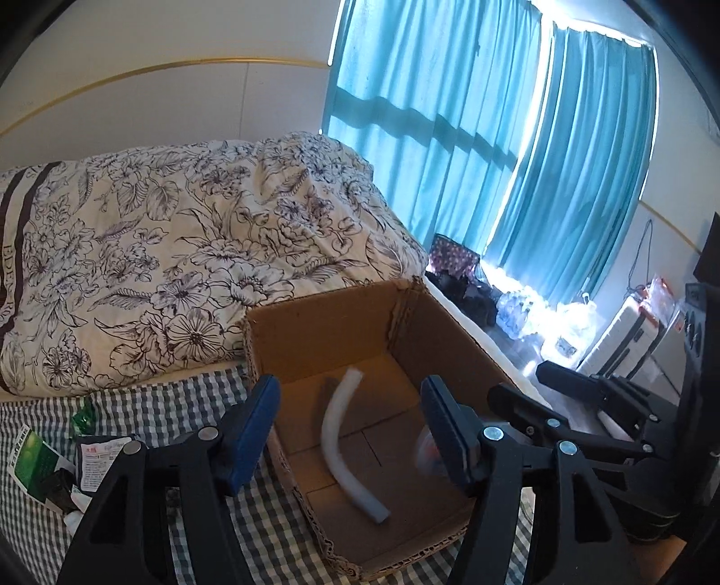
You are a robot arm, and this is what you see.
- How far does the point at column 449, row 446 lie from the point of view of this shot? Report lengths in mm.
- 81 millimeters
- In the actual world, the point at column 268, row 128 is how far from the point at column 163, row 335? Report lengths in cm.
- 92.5 centimeters
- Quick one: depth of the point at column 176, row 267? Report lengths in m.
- 0.410 meters
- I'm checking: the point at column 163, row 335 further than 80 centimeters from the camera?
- No
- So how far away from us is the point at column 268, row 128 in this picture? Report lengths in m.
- 0.887 meters
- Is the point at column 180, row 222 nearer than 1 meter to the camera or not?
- Yes
